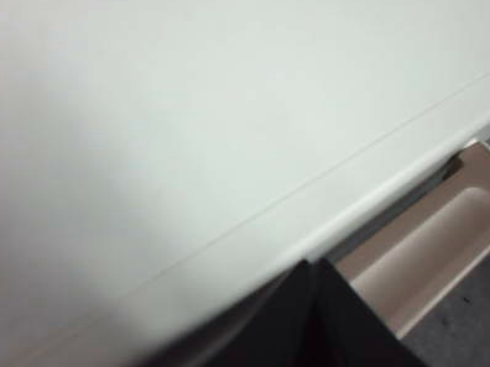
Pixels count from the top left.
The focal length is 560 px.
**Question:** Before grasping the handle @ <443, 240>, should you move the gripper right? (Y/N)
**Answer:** Y.

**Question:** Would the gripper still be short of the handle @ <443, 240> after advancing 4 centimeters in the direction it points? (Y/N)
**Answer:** N.

